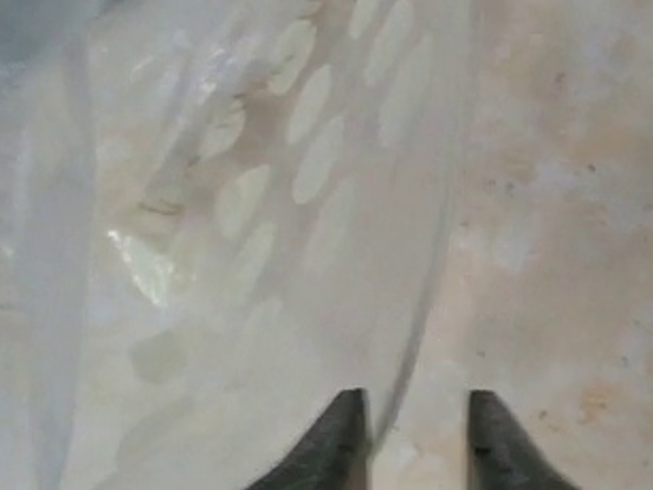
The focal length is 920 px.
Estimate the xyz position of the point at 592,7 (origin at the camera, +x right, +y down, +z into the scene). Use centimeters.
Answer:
(8.5, -7.5, 28.7)

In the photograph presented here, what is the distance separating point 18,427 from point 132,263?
3.89 inches

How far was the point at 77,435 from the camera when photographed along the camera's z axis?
1.320 feet

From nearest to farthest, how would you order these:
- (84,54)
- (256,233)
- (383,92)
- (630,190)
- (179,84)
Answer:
(630,190), (383,92), (256,233), (179,84), (84,54)

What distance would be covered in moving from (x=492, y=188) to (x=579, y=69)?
0.155 feet

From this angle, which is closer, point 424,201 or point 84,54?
point 424,201

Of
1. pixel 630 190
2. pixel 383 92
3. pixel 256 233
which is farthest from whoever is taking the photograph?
pixel 256 233

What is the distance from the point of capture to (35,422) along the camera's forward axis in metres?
0.417

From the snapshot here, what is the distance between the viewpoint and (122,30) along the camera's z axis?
15.84 inches

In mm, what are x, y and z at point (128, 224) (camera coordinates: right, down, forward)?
(-80, -8, 394)

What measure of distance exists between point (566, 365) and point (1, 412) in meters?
0.269

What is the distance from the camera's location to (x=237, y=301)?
35.9 cm

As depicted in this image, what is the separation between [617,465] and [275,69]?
0.191m

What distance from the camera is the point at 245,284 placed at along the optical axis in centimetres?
35.7

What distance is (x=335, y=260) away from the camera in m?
0.334

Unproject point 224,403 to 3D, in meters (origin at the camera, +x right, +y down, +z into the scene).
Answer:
(-0.038, 0.061, 0.359)

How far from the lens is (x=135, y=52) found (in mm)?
398

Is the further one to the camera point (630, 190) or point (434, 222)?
point (434, 222)

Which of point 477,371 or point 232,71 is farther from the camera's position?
point 232,71

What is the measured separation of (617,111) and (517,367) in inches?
3.40

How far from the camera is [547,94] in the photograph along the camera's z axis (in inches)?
11.50

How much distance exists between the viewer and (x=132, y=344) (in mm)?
388

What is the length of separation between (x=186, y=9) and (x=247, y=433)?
0.171m
